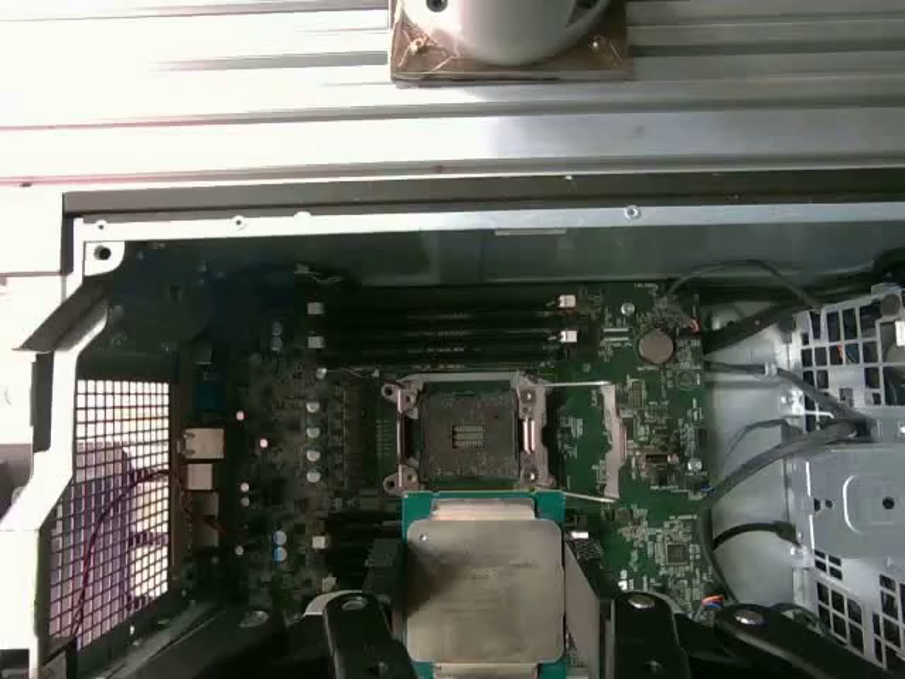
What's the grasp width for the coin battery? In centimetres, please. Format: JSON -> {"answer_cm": 2.3}
